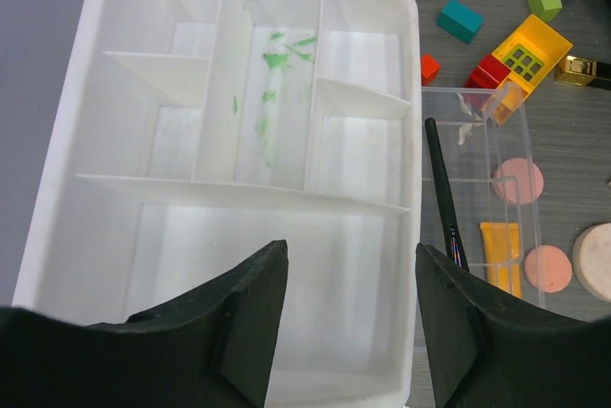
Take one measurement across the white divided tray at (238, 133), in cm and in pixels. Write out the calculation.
Physical size ~ 17.6 cm
Opposite edges: (37, 200), (420, 203)
Apparent size = sqrt((420 - 37)**2 + (203 - 200)**2) = 383 px
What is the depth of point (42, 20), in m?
0.38
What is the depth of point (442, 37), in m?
0.47
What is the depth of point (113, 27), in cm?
18.3
